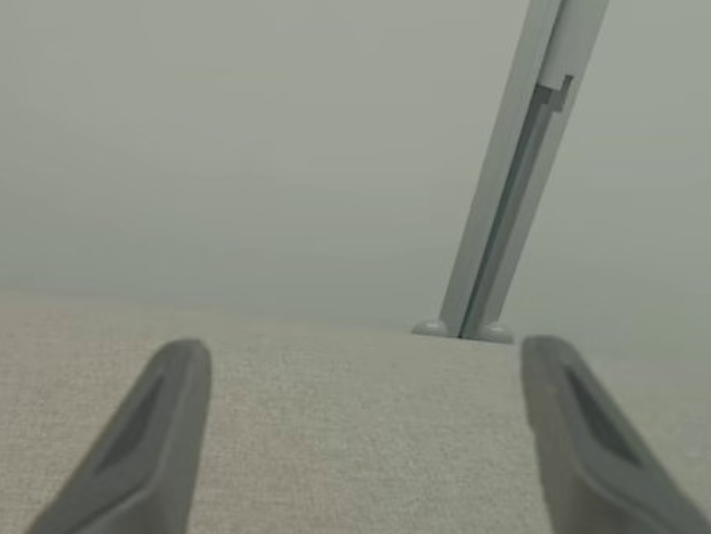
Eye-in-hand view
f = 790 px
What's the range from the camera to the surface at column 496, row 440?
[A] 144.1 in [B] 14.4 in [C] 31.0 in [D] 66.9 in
B
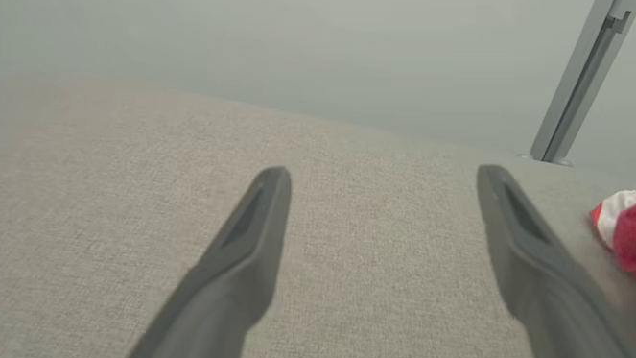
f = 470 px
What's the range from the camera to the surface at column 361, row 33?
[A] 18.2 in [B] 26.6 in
B
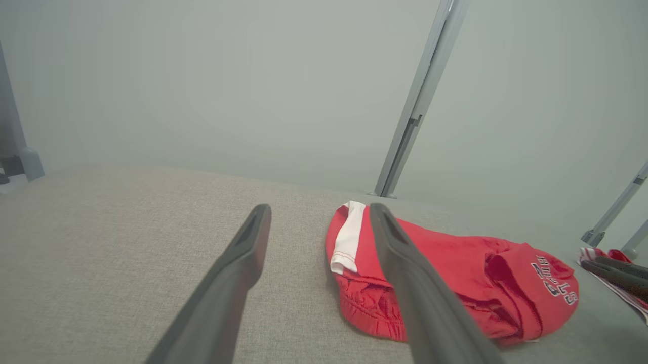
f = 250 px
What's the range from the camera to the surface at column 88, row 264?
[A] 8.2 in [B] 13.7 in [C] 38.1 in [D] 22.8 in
A
